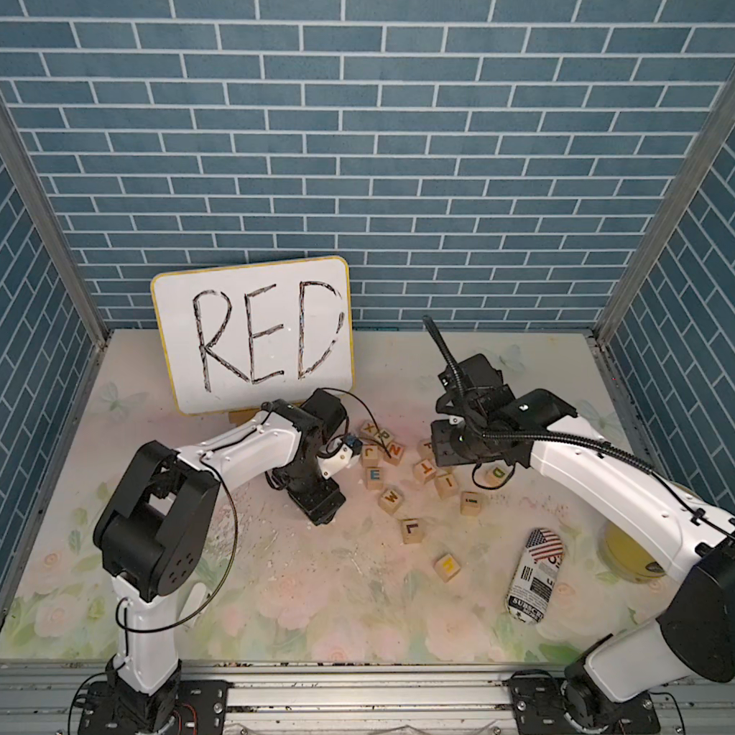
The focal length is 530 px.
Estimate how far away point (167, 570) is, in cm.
49.7
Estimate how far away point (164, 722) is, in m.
0.682
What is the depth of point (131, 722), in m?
0.688
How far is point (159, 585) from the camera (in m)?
0.500
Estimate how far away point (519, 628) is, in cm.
82.2
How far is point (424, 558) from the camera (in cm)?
89.8
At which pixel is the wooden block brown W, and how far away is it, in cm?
(389, 498), 93.7 cm
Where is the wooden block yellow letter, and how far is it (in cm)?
(446, 567), 85.8 cm
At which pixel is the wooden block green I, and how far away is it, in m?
(470, 500), 0.938 m
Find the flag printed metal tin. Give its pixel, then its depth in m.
(544, 551), 0.876 m
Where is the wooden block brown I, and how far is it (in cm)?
(446, 484), 96.0 cm
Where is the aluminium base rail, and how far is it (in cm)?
(292, 732), 74.4 cm
